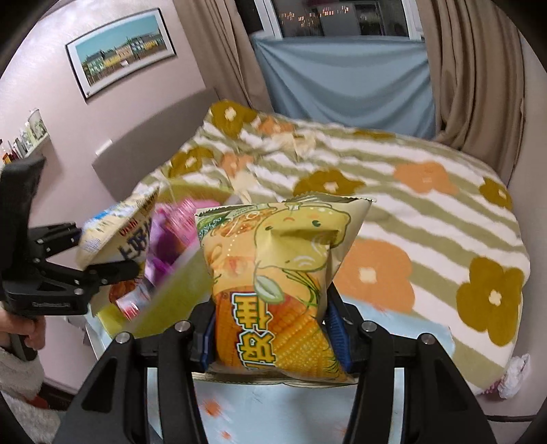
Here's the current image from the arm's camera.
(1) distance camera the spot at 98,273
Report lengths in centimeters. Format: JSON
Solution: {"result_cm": 13.8}
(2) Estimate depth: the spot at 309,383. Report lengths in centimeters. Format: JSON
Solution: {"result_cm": 8.5}
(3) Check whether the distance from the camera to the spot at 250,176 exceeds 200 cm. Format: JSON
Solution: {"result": false}
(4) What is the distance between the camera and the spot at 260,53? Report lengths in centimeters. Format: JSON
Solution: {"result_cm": 109.2}
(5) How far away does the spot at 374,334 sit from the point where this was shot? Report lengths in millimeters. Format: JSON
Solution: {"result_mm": 68}
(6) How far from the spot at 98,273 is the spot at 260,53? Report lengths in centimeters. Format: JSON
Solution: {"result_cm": 163.6}
